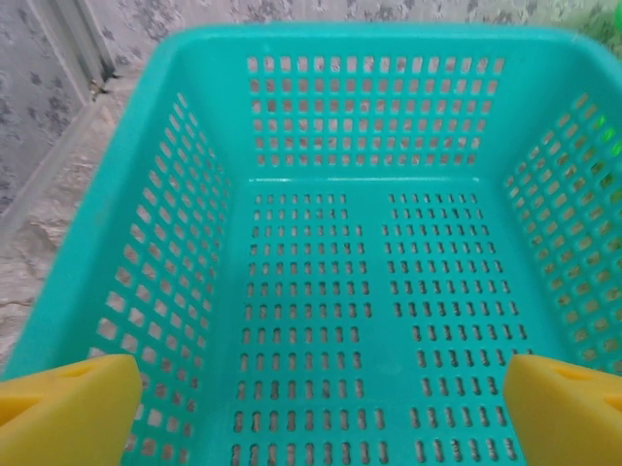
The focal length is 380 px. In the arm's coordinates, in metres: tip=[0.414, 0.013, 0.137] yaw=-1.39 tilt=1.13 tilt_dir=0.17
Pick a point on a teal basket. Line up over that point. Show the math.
Teal basket: pixel (360, 107)
Where the gripper would land: (316, 457)
Error right in the picture ≈ 0.027 m
Error up in the picture ≈ 0.198 m
Picture right, in the arm's axes = (cos(yaw), sin(yaw)) = (cos(-1.39), sin(-1.39)) = (0.180, -0.984)
Picture up, in the arm's axes = (-sin(yaw), cos(yaw)) = (0.984, 0.180)
Move = error right * picture right + error up * picture up = 0.027 * (0.180, -0.984) + 0.198 * (0.984, 0.180) = (0.200, 0.009) m
Goal = tip + move = (0.414, 0.013) + (0.200, 0.009) = (0.614, 0.022) m
Length of the move = sqrt(0.200^2 + 0.009^2) = 0.200 m
Lined up already (within 0.02 m)? 0.200 >= 0.02, so no
